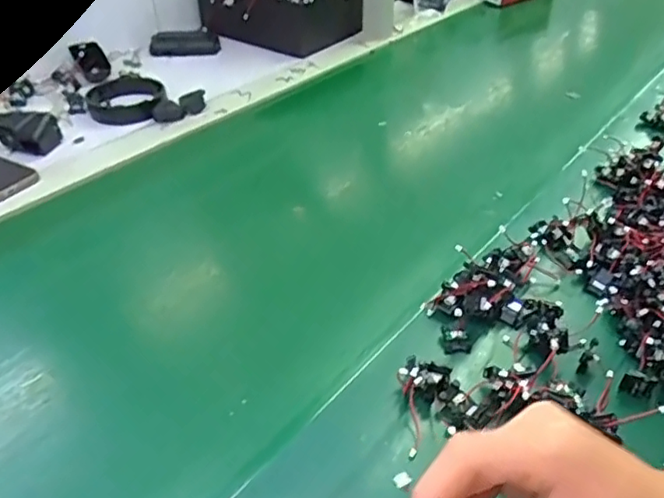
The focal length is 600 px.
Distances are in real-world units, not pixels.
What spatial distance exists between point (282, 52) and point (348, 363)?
32.87 inches

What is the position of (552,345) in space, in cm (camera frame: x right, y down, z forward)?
(16.7, 7.3, 44.2)

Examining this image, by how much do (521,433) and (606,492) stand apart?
0.04 m

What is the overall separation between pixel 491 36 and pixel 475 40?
42 millimetres

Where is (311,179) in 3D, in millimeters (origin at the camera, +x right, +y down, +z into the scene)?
(-44, -156, 1338)

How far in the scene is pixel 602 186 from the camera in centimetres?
64.3

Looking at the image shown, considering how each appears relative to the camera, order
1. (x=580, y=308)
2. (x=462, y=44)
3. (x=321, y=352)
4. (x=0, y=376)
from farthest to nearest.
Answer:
1. (x=321, y=352)
2. (x=462, y=44)
3. (x=580, y=308)
4. (x=0, y=376)

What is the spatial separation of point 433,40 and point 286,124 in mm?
355

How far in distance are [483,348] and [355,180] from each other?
83.3cm

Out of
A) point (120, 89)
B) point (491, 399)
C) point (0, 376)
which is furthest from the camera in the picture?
point (120, 89)

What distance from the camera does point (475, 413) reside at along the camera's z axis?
1.313 ft

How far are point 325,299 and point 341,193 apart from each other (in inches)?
12.32

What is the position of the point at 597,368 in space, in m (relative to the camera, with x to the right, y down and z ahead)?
(0.205, 0.092, 0.449)

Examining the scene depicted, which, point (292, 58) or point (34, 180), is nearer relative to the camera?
point (34, 180)

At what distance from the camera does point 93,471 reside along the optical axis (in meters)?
0.45

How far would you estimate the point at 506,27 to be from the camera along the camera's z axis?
4.269 ft

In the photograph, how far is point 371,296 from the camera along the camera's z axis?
1456mm

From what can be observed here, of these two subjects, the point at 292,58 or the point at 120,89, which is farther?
the point at 292,58

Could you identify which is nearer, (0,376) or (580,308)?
(0,376)

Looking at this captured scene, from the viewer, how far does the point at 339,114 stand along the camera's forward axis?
46.12 inches

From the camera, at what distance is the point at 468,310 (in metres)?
0.48

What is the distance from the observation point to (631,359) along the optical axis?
45.6 cm

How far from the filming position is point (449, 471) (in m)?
0.24
